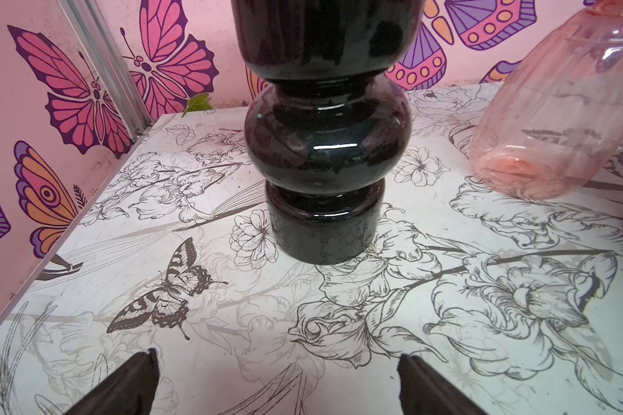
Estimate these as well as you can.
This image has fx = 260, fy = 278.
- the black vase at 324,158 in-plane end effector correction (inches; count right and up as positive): [1.0, 2.2]
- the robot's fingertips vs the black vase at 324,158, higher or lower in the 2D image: lower
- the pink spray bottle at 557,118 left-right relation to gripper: right
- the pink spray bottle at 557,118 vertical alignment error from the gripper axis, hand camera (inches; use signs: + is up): 2.7
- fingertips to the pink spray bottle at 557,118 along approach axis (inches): 5.1
